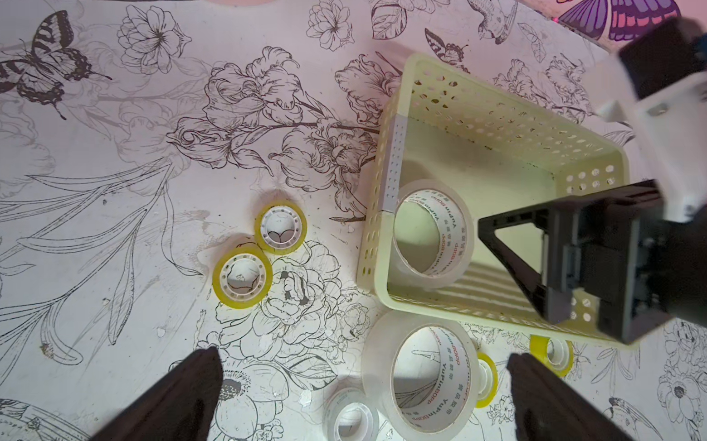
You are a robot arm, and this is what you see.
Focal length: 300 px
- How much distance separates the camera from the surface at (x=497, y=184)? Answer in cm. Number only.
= 37.6
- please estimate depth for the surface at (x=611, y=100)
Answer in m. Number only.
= 0.146
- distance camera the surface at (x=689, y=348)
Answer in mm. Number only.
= 457
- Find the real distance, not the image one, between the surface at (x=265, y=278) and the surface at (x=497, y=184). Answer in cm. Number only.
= 29.2
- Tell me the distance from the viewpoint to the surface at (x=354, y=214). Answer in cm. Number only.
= 31.4
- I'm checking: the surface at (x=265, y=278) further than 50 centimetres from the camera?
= Nope.
